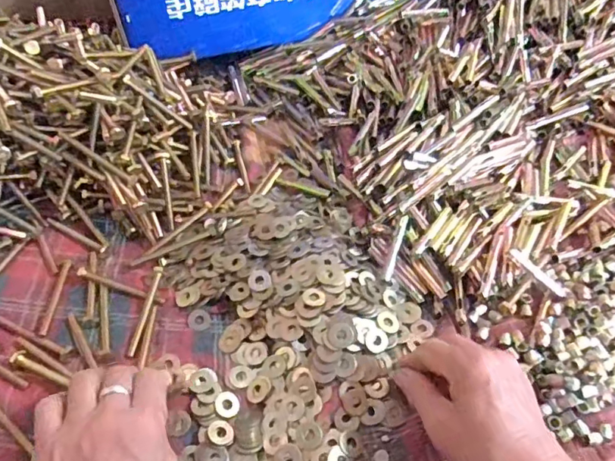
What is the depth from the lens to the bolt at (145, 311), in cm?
45.0
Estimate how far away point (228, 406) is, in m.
0.400
